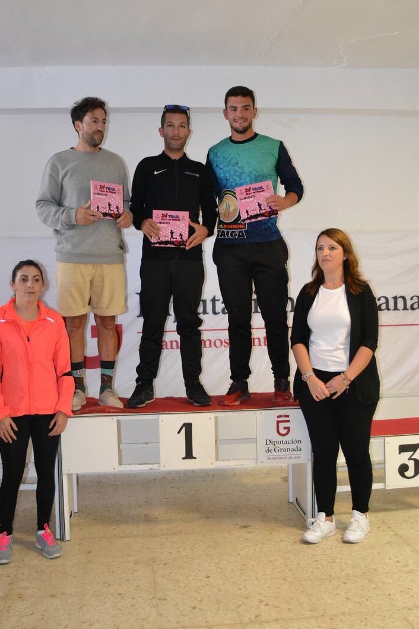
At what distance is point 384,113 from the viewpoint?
431cm

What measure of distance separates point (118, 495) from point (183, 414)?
1.06 m

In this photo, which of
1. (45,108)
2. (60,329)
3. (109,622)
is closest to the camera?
(109,622)

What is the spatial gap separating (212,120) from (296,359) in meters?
2.11

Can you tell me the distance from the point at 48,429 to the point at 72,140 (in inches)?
88.4

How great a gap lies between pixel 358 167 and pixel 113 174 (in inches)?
84.6

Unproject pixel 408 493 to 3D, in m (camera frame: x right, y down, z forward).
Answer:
(1.23, 1.11, 3.70)

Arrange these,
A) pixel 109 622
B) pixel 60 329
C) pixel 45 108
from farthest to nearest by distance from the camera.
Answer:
pixel 45 108 → pixel 60 329 → pixel 109 622

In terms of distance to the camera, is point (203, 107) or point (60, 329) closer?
point (60, 329)

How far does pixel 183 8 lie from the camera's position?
3.14 m

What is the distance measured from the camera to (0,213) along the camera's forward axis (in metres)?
4.04

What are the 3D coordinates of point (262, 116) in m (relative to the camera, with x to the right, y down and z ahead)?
(0.39, -1.46, 4.24)

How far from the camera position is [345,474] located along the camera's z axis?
4.35 m

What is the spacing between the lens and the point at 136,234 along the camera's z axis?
4.07 meters

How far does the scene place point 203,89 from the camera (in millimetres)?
3982

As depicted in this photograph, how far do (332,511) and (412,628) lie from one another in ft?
2.68

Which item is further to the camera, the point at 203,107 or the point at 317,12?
the point at 203,107

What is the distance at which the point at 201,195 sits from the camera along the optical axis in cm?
306

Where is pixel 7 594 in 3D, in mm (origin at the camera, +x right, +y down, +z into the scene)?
(-846, 1167, 2475)

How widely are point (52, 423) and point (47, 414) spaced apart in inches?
2.1

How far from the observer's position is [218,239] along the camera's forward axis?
10.0 ft

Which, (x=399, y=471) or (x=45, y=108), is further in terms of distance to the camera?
(x=45, y=108)

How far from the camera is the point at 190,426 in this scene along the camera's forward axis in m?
3.08
